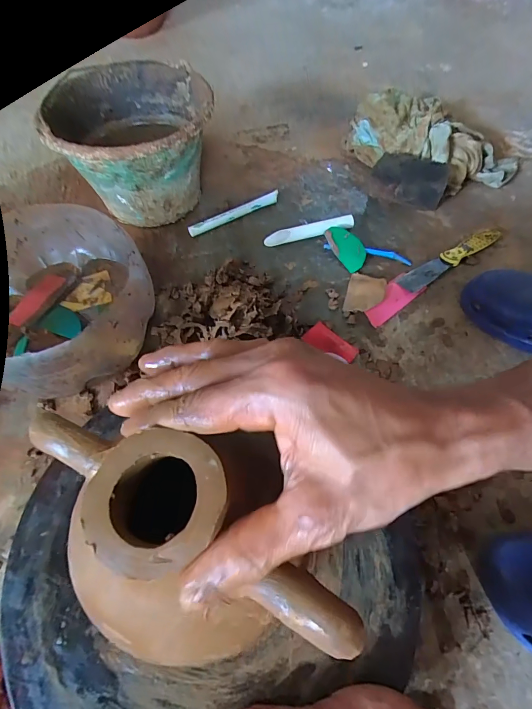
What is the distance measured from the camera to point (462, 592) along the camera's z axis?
14.79 inches

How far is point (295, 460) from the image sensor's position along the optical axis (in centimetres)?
16.3

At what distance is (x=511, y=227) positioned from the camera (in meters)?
0.622

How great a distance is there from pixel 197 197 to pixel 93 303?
269mm

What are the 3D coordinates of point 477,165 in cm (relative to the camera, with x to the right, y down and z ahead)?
(36.3, -32.4, 64.9)

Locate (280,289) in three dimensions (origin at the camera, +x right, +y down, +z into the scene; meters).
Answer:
(0.022, -0.100, 0.576)

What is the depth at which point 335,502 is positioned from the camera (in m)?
0.155

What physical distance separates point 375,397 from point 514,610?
313mm

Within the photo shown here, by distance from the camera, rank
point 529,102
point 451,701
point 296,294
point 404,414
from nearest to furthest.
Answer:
1. point 404,414
2. point 451,701
3. point 296,294
4. point 529,102

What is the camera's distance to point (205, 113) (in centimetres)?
54.1

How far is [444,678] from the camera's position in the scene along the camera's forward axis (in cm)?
34.7

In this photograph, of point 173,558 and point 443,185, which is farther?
point 443,185

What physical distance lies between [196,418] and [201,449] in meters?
0.014

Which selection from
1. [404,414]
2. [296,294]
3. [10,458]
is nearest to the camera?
[404,414]

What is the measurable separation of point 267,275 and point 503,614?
483 mm

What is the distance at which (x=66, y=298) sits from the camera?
547 mm

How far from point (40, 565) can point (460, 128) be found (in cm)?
84.2

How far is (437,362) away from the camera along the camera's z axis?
0.509 meters

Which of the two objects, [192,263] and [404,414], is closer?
[404,414]

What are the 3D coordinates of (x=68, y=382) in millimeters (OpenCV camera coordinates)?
(-227, 33, 434)

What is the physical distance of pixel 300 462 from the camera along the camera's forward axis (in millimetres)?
161

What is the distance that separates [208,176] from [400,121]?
36.2 cm

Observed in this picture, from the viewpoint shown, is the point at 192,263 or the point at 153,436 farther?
the point at 192,263
